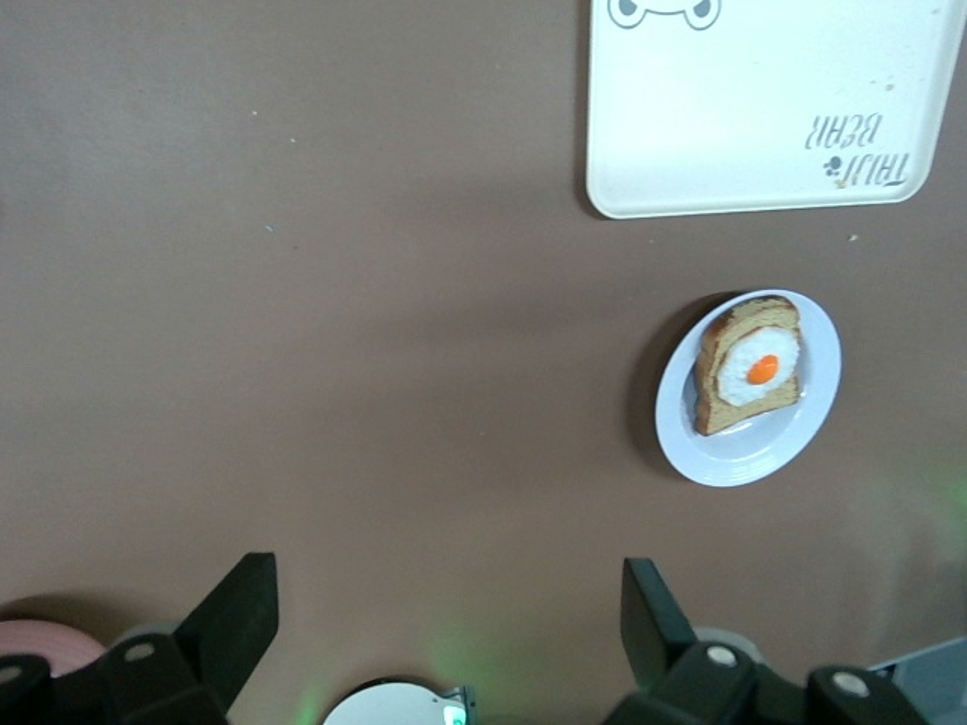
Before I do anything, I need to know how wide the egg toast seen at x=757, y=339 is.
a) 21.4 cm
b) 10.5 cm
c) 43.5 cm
b
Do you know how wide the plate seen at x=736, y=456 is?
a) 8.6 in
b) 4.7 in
a
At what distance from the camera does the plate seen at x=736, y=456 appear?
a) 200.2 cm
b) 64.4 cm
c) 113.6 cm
b
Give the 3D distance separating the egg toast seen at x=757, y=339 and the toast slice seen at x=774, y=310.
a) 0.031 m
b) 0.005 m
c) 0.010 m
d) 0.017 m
a
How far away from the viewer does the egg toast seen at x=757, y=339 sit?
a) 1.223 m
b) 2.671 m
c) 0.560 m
c
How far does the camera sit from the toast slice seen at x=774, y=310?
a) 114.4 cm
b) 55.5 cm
b
